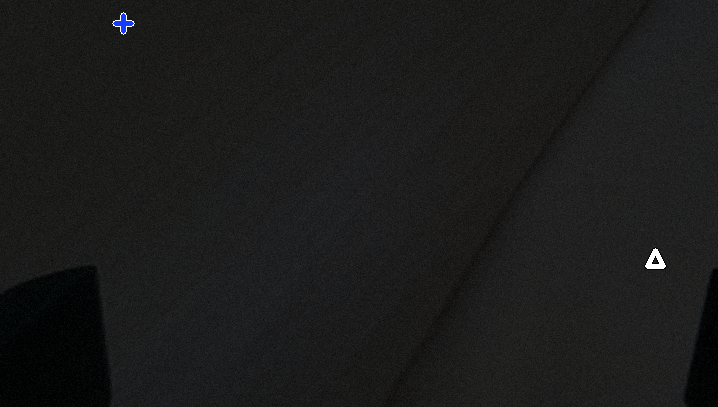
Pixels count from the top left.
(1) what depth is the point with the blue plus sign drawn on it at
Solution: Approx. 27.4 centimetres.
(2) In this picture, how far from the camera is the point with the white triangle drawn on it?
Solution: Approx. 19.2 centimetres.
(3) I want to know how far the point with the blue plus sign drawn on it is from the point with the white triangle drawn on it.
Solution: Approx. 23.8 centimetres.
